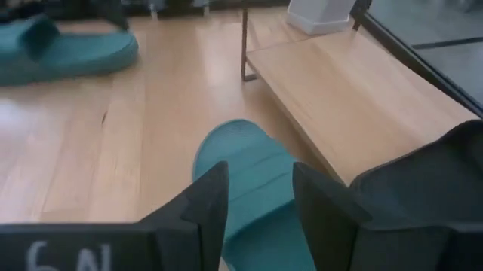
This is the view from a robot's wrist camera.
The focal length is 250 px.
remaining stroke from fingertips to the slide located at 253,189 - 7.5 cm
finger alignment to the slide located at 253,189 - 0.1 cm left; 5.6 cm down
